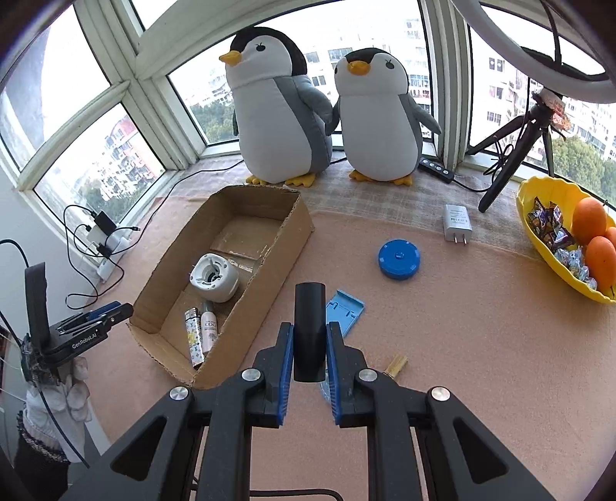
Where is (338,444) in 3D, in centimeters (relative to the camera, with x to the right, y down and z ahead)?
(2.7, 16.6, 17.8)

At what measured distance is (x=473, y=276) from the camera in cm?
22.9

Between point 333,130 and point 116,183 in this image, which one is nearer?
point 333,130

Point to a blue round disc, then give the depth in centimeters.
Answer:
(399, 259), 25.4 centimeters

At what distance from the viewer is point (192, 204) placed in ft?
1.581

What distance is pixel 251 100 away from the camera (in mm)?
299

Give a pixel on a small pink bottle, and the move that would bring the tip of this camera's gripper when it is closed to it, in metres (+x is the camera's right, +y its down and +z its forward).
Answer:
(209, 328), offset (-0.119, 0.035, 0.128)

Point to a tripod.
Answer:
(516, 154)

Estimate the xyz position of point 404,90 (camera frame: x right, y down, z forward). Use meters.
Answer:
(0.124, -0.231, 0.228)

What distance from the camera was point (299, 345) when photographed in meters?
0.117

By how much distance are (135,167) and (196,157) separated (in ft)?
0.658

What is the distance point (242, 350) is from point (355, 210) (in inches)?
9.53

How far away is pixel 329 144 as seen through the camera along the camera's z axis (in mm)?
371

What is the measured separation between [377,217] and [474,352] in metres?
0.215

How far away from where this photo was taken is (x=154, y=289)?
29.2 cm

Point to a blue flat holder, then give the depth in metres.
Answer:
(345, 310), 0.249 metres

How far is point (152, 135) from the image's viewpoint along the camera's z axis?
0.516 m

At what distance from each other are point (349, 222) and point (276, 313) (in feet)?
0.510

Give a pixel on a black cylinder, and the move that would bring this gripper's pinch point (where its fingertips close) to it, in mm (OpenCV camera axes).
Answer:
(310, 332), offset (0, -4, -11)

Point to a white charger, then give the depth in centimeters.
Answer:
(456, 224), 24.7 centimeters

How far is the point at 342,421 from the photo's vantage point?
0.214 ft

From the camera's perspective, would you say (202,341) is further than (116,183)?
No
